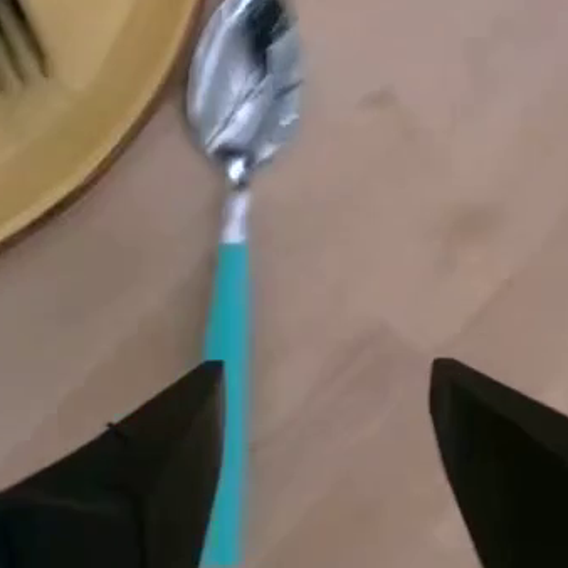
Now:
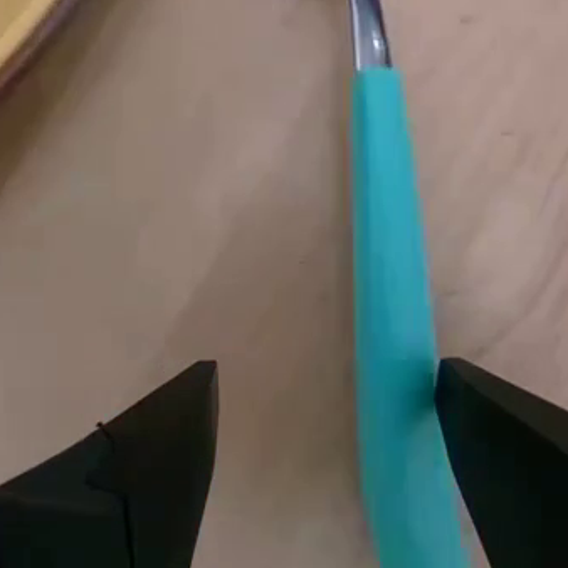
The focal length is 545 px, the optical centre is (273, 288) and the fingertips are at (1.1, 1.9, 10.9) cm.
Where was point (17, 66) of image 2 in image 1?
[37, 225]
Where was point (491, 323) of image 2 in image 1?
[265, 432]
